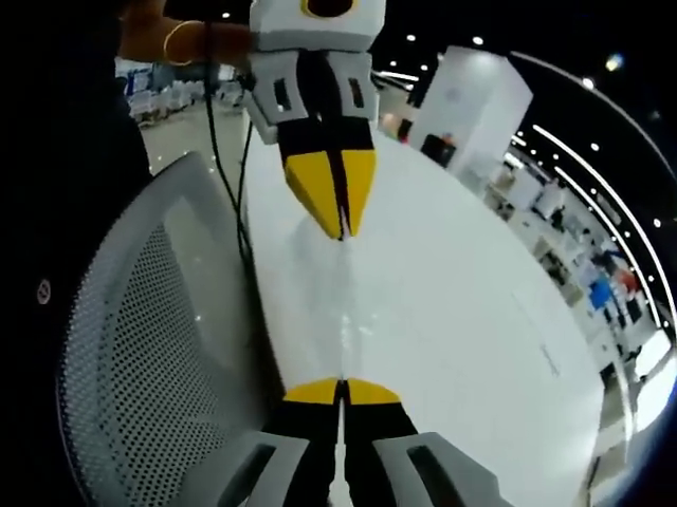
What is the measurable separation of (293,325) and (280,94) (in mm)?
225

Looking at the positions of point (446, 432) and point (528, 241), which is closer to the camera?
point (446, 432)

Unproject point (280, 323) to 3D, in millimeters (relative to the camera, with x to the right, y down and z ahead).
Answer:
(-67, 59, 245)

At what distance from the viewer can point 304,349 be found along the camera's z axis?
0.232 m

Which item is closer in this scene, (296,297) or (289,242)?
(296,297)

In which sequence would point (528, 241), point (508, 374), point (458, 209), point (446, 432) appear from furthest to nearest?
point (528, 241), point (458, 209), point (508, 374), point (446, 432)

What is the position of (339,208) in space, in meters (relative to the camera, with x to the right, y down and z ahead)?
(0.000, -0.034, 0.116)

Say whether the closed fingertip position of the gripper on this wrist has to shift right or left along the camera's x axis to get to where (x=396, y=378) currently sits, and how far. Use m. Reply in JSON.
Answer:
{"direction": "right", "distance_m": 0.056}

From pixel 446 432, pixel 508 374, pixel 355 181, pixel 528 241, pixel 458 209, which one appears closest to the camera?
pixel 355 181

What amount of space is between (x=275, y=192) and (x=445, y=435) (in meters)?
0.502

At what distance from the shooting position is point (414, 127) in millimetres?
2502

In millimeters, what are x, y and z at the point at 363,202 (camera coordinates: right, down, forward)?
(13, -37, 115)

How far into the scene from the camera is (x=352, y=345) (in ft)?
0.835

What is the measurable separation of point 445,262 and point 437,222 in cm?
17.9

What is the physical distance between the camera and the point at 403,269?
0.380 metres

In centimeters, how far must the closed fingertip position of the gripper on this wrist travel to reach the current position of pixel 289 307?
15.4

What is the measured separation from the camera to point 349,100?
0.104 metres

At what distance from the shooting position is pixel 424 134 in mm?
2390

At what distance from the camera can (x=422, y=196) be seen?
677 millimetres

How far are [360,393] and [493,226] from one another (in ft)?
3.244

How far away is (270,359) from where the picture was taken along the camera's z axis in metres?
0.221

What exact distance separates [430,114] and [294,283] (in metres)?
3.098

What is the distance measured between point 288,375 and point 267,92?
23.6 cm

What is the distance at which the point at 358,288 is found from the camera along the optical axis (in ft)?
1.043

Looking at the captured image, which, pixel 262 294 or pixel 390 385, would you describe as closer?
pixel 390 385

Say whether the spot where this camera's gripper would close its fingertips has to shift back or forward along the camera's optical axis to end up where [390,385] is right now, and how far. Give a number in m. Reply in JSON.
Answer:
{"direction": "forward", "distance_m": 0.105}

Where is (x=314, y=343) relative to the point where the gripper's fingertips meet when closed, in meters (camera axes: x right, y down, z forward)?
(-0.039, 0.025, 0.113)
